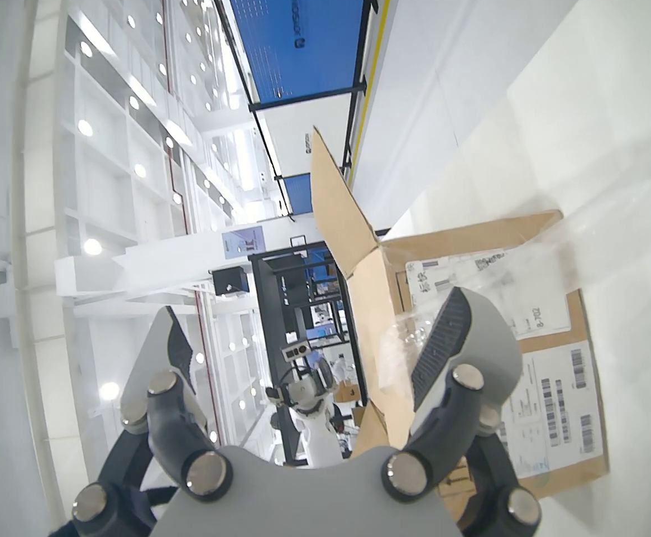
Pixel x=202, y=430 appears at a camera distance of seven centimetres.
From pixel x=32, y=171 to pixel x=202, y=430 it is four hundred fifty-nine centimetres.
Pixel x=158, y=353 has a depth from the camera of nine centimetres.
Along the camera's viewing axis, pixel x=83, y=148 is three hundred sixty-six centimetres out.
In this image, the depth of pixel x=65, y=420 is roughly two hundred sixty-one centimetres.
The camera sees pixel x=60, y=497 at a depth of two hundred forty-three centimetres.
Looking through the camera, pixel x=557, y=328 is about twenty-two centimetres away.
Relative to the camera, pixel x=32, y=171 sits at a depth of two hundred ninety centimetres.
